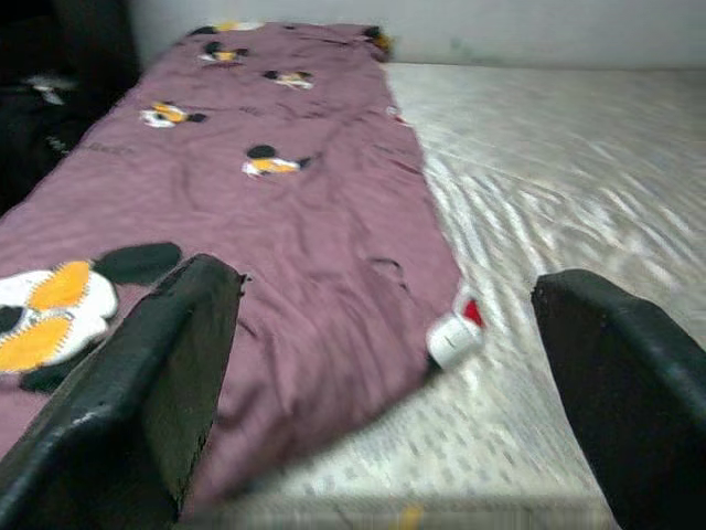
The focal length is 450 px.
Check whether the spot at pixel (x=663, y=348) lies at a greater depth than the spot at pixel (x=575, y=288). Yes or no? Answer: no
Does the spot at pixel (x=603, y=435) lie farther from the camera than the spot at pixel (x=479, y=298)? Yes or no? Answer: no
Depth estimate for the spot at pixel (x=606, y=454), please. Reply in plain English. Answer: Approximately 7.6 cm.
